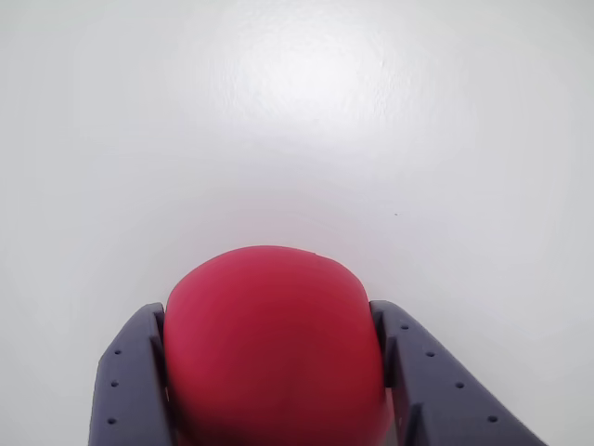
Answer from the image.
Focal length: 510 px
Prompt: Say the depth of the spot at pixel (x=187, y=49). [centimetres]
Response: 16.0 cm or so.

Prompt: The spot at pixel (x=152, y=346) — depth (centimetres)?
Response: 10.8 cm, roughly.

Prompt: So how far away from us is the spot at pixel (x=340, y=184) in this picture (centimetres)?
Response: I'd say 16.4 cm.

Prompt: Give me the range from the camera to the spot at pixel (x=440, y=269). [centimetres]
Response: Somewhere near 16.6 cm.

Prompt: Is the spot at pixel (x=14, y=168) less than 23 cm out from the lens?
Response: Yep

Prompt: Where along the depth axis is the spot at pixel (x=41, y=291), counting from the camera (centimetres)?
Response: It's about 16.3 cm away.

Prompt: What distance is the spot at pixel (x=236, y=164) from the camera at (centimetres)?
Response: Maybe 16.2 cm.

